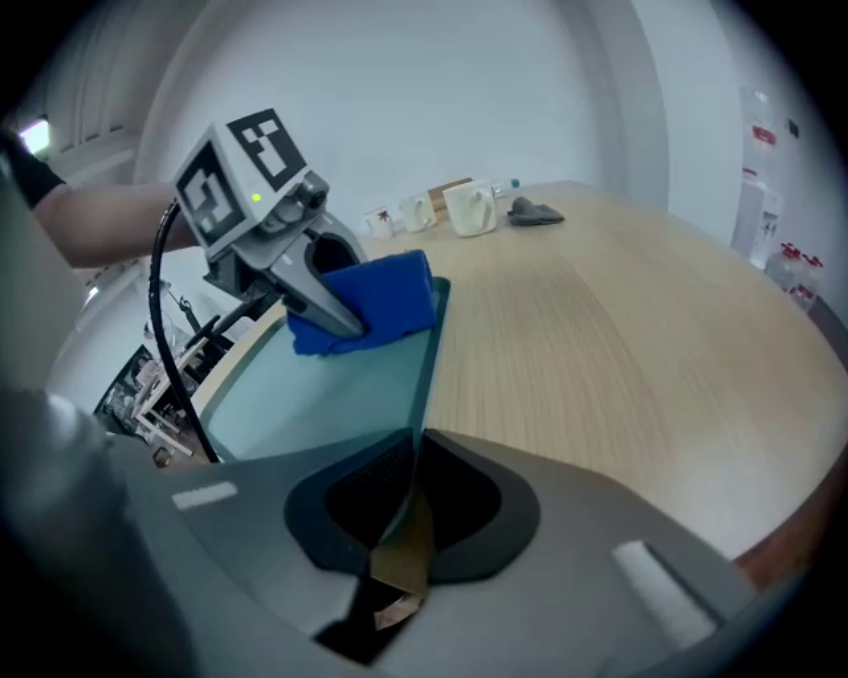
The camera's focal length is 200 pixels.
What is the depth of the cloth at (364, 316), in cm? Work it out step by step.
Physical size ≈ 7.6 cm
Edge pixels: (351, 265), (372, 347)
Size in the image = √((372 − 351)² + (347 − 265)²) = 85 px
Distance from the camera = focal length × physical size / size in the image = 200 × 7.6 / 85 = 17.9 cm
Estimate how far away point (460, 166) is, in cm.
66.3
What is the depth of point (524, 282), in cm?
18.5
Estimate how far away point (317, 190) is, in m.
0.119
